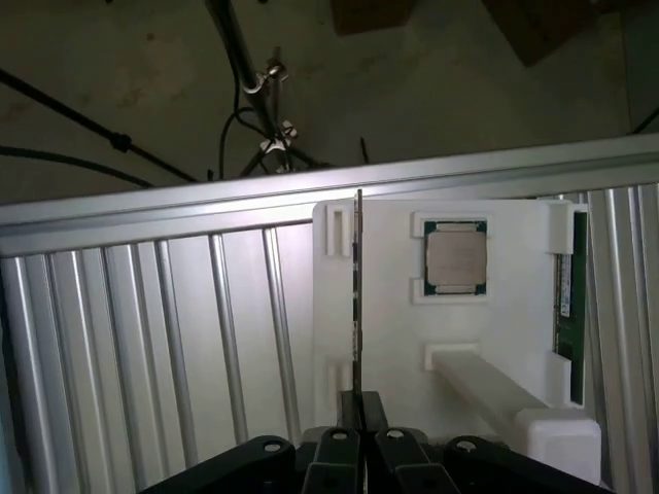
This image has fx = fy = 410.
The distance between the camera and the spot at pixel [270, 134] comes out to 69 cm.
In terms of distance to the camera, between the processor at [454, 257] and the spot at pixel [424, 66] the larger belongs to the spot at pixel [424, 66].
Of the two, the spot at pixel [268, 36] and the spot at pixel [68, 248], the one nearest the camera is the spot at pixel [68, 248].
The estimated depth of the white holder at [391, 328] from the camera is 30 cm.
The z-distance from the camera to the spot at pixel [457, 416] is 30 cm.
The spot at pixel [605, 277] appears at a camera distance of 31 cm.
